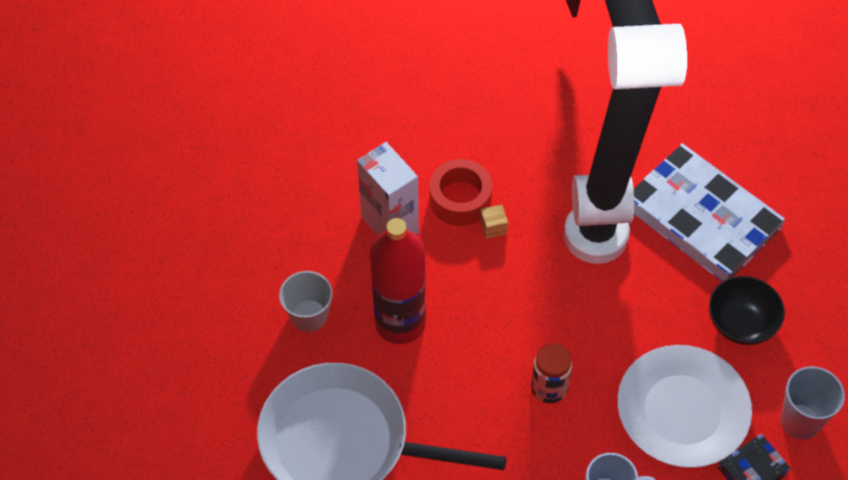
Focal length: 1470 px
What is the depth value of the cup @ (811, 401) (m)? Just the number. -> 2.42
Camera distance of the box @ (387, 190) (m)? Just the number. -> 2.45
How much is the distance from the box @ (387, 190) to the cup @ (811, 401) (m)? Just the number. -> 0.78
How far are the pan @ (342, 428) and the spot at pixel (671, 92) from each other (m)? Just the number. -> 0.91
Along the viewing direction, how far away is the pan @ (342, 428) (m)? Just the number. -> 2.42
